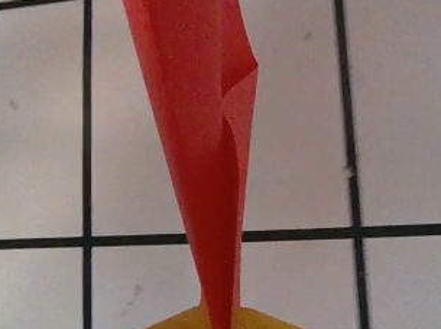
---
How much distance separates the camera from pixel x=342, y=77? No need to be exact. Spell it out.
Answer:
Twenty-one centimetres
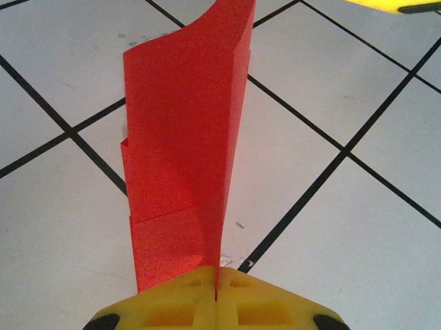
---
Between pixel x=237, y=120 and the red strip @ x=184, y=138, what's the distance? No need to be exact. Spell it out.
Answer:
Three centimetres
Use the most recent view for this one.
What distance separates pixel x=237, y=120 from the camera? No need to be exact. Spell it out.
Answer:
Sixteen centimetres
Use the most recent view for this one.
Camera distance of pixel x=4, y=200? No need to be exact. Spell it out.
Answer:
Twelve centimetres
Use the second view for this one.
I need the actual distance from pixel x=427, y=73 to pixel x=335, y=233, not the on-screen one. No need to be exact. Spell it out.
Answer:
Sixteen centimetres
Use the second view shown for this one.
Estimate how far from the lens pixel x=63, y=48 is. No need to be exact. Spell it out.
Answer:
Seventeen centimetres
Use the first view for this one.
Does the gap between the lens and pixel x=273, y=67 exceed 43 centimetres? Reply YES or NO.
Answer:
NO
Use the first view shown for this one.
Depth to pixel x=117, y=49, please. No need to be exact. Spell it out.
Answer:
Twenty-three centimetres
